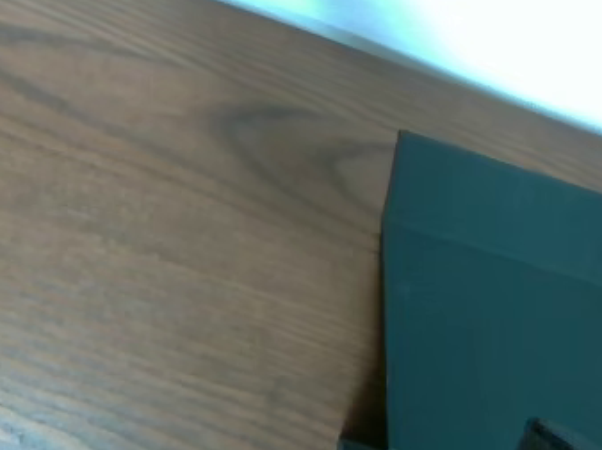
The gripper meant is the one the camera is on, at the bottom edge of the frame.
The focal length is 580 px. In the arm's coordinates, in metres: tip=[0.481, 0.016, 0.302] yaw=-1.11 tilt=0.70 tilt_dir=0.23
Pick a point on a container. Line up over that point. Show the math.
Container: pixel (506, 329)
Spot straight below the gripper: (150, 390)
Offset right in the image ≈ 0.247 m
Offset up in the image ≈ 0.044 m
Image right, in the arm's axes = (cos(yaw), sin(yaw)) = (cos(-1.11), sin(-1.11)) = (0.445, -0.896)
Image up, in the arm's axes = (-sin(yaw), cos(yaw)) = (0.896, 0.445)
Move = offset right × image right + offset up × image up = 0.247 × (0.445, -0.896) + 0.044 × (0.896, 0.445) = (0.149, -0.202) m
New position = tip + move = (0.481, 0.016) + (0.149, -0.202) = (0.630, -0.186) m
Length of the move = √(0.149² + (-0.202)²) = 0.251 m
Lined up already (within 0.02 m)? 0.251 ≥ 0.02, so no
